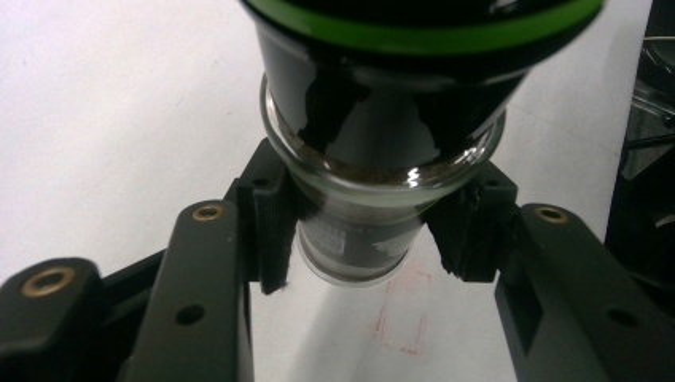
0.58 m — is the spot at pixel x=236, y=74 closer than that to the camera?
yes
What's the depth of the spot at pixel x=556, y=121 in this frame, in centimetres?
25.4 cm
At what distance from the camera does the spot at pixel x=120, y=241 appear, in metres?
0.193 m
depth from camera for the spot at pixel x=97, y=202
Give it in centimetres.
20.0 cm
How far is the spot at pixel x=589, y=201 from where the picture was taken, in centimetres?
22.9 cm
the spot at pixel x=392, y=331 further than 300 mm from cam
no
